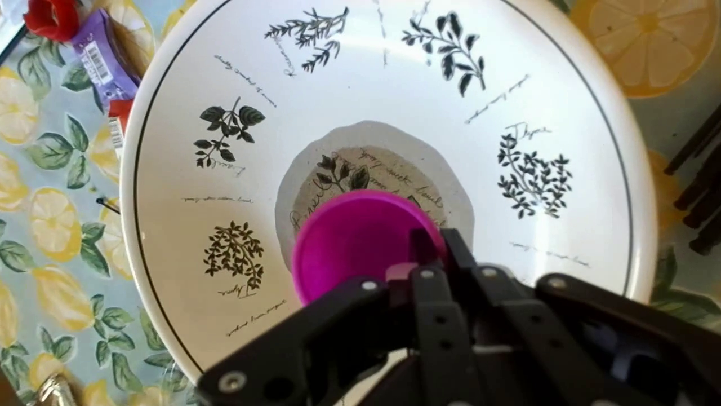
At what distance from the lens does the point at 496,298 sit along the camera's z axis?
113mm

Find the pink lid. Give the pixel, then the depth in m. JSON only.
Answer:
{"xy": [358, 246], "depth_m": 0.184}

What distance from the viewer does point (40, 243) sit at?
440 millimetres

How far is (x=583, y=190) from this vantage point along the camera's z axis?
0.22m

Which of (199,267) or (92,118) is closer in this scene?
(199,267)

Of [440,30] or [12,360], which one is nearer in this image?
[440,30]

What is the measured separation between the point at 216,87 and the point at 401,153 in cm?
13.6

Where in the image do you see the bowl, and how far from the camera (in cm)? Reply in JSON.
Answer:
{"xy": [168, 160], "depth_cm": 29.9}

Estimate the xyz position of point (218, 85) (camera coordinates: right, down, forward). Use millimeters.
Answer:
(-100, -83, 286)

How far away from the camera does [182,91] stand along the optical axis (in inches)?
11.04

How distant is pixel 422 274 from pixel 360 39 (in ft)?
0.61

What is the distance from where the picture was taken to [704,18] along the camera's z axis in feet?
0.76

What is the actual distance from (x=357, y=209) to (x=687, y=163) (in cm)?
20.5

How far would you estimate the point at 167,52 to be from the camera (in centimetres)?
26.2

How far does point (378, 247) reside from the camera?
184 mm

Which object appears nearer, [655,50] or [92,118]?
[655,50]

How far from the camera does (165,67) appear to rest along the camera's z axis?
267 millimetres

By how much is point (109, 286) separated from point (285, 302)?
215mm

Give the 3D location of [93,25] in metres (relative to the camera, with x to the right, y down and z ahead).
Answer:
(-0.227, -0.152, 0.349)
